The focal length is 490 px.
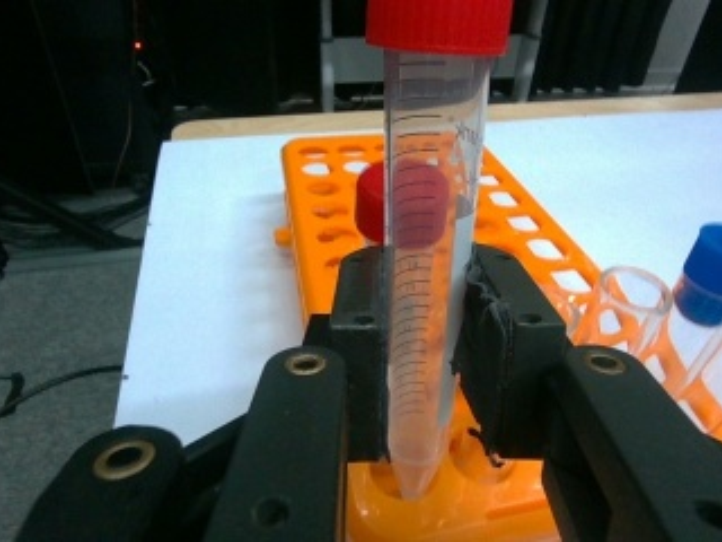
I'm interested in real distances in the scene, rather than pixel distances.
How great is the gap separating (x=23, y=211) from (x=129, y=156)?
0.970 ft

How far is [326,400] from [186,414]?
0.525 feet

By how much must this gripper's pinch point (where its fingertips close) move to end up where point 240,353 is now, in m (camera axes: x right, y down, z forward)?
(-0.070, 0.030, 0.116)

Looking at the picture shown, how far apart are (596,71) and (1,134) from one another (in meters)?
2.431

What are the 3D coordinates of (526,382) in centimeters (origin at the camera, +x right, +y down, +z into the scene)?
(2.5, 1.7, 7.4)

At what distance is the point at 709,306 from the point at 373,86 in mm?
2239

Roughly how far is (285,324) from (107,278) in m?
1.160

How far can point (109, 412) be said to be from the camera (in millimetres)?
941

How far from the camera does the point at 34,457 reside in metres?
0.867

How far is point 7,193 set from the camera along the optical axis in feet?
3.878

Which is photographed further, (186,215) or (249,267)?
(186,215)

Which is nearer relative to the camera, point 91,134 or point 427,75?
point 427,75

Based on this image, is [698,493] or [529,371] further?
[529,371]

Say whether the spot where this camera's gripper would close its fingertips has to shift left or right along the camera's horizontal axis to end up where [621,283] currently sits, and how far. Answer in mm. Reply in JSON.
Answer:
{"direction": "right", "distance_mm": 48}

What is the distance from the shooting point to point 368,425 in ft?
0.268

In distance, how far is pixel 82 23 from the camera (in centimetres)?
116.1

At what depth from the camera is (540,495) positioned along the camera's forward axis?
4.94 inches

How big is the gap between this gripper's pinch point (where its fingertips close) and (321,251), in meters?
0.102

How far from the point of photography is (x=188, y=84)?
189.8 cm

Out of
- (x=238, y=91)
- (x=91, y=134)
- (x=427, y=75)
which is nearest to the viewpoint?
(x=427, y=75)

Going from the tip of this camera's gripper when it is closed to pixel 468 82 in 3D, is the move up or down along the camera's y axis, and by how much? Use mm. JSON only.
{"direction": "up", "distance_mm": 35}

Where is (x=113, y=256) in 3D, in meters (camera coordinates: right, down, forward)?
(-0.649, -0.038, 1.311)

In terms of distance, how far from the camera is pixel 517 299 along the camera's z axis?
3.09 inches

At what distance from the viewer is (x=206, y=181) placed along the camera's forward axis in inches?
14.02

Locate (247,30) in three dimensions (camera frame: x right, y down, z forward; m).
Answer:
(-0.360, -0.763, 1.565)

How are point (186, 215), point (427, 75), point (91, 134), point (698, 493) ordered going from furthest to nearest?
point (91, 134) → point (186, 215) → point (427, 75) → point (698, 493)

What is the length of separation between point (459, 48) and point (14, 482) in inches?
40.88
